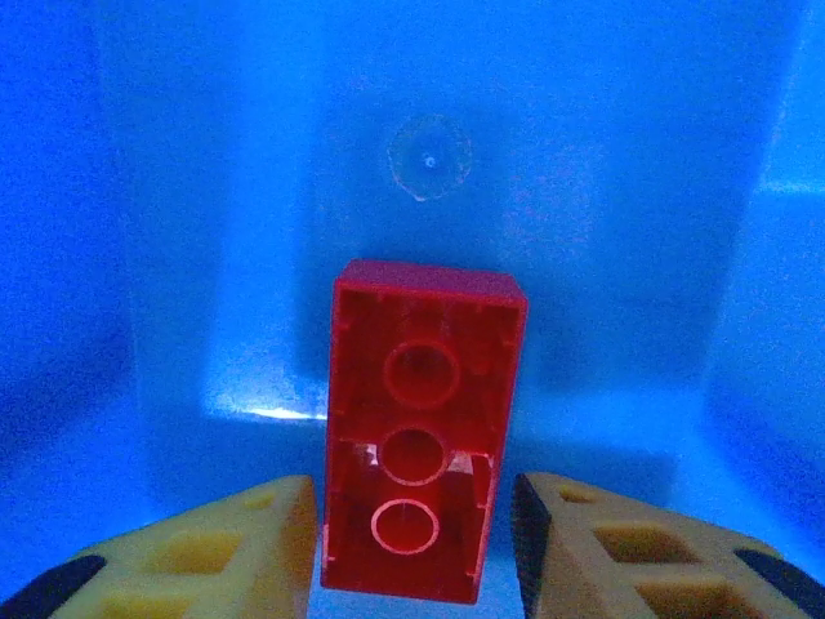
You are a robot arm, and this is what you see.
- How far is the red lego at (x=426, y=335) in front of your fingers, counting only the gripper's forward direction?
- 0.6 cm
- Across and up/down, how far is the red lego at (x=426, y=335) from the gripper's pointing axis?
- right by 0.2 cm and up by 3.1 cm
